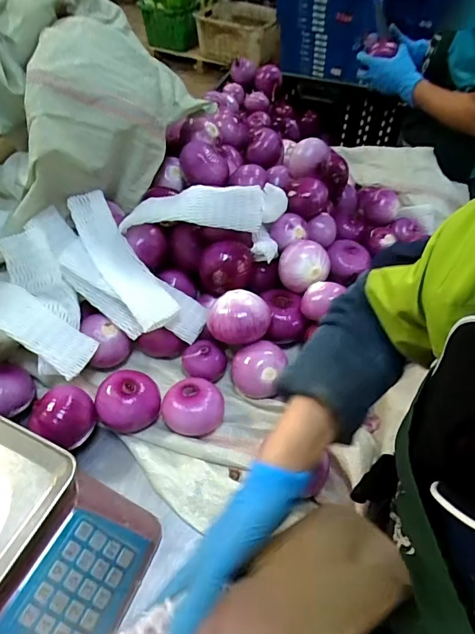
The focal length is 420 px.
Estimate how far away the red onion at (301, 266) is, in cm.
69.2
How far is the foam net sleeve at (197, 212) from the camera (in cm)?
67.8
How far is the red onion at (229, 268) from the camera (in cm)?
69.1
